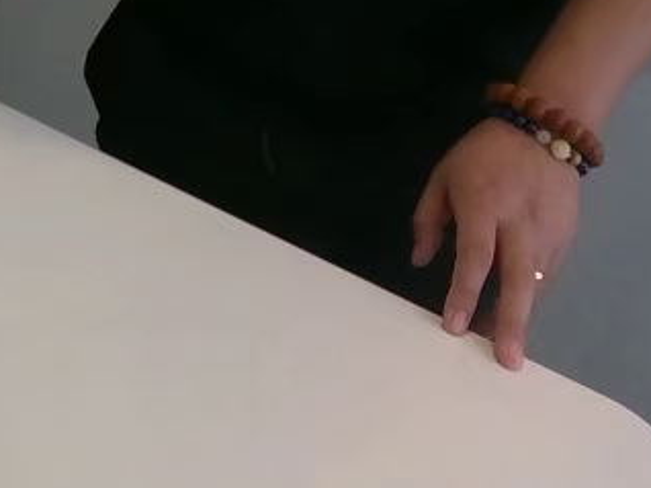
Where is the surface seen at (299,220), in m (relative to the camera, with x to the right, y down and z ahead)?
(-0.018, -0.017, 0.641)

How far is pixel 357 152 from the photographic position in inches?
24.58

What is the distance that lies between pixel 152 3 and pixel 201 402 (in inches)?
15.73

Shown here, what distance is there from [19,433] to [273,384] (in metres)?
0.106

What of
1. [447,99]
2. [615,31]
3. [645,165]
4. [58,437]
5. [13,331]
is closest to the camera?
[58,437]

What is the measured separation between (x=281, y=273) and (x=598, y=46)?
23.2 cm

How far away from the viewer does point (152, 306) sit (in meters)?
0.387

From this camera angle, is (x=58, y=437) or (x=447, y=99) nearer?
(x=58, y=437)

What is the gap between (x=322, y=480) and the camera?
312mm

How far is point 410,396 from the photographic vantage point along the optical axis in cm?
37.8

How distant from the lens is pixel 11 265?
0.387 m

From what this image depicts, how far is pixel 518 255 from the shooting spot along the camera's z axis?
45.4cm

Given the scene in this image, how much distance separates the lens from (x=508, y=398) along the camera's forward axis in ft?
1.318

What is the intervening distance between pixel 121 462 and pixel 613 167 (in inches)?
41.43

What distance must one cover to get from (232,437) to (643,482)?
197mm

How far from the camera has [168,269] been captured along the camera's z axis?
1.383 ft

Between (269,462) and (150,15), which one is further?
(150,15)

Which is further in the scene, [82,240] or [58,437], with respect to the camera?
[82,240]

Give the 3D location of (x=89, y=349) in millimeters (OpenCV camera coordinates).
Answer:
(-96, 44, 347)

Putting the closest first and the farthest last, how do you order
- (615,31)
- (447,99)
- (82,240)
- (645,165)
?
(82,240)
(615,31)
(447,99)
(645,165)

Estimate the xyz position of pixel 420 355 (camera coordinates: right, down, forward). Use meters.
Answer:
(0.050, 0.058, 0.416)

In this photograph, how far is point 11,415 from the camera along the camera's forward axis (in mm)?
301

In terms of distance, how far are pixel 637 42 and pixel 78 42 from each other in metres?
1.274
